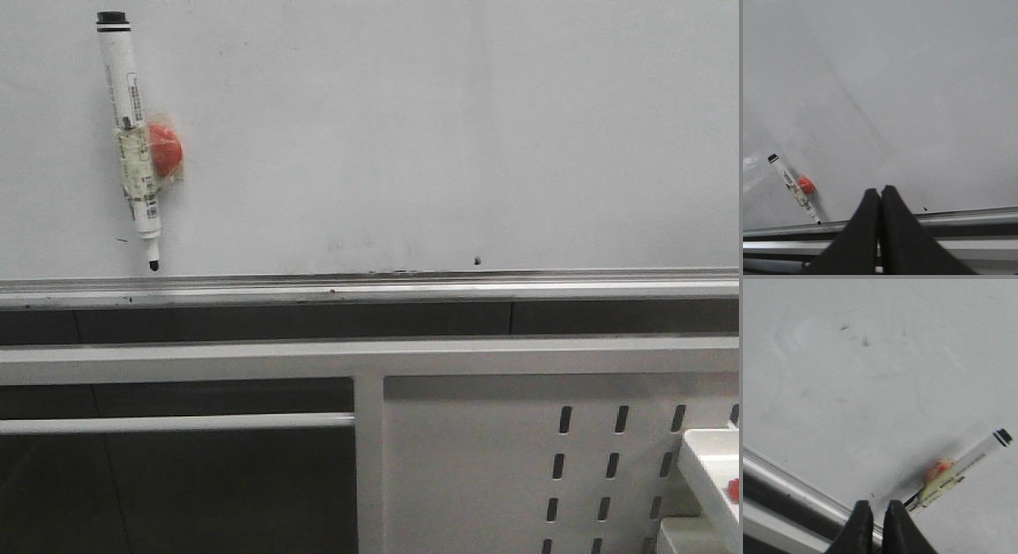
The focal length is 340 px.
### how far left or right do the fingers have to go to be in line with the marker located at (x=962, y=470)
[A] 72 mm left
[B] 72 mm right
B

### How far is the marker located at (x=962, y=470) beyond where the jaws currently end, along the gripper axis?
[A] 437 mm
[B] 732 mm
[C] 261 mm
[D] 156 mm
D

